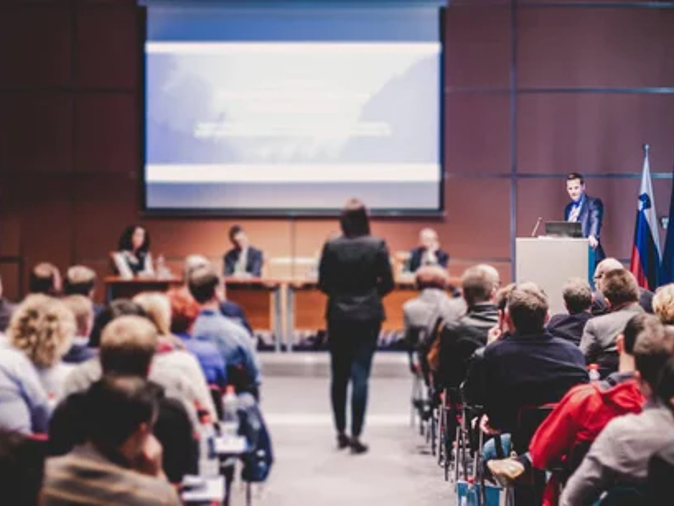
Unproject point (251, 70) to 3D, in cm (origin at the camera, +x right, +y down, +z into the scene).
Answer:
(-88, -187, 1189)

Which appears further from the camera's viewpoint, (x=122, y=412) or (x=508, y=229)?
(x=508, y=229)

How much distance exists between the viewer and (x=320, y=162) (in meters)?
11.9

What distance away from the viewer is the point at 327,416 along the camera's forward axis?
8.52 m

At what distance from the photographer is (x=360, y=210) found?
724 cm

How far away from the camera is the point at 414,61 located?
11.9 meters

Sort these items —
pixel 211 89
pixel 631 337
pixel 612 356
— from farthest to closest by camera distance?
1. pixel 211 89
2. pixel 612 356
3. pixel 631 337

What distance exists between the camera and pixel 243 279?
36.1ft

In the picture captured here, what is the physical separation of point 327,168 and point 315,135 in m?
0.36

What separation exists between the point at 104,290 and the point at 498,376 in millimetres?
7992

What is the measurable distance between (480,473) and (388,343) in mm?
6193

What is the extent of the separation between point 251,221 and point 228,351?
6705mm

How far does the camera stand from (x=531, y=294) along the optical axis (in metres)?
4.77

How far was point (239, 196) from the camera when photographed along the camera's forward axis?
1201 cm

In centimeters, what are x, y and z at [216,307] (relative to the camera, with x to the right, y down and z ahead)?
(-58, 26, 558)

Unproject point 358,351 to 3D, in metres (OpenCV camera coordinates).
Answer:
(0.13, 0.62, 7.23)

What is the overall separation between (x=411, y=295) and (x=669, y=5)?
4.16 metres

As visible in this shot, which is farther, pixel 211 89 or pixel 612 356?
pixel 211 89

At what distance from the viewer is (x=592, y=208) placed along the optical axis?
8.65 metres

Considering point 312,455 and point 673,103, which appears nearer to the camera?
point 312,455

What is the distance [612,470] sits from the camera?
3.35m

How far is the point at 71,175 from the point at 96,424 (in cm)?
987

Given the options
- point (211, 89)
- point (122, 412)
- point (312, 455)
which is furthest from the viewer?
point (211, 89)
